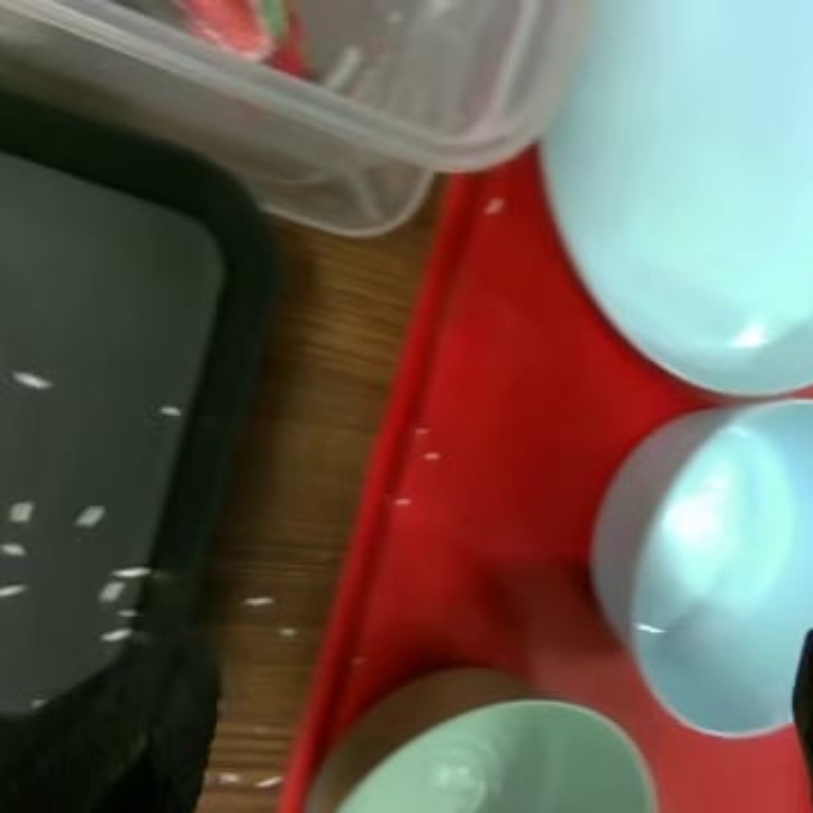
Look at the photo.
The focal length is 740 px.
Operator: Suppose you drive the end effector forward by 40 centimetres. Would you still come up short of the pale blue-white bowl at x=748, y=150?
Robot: No.
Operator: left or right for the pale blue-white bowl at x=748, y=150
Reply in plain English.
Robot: Measured against the claw, the pale blue-white bowl at x=748, y=150 lies right.
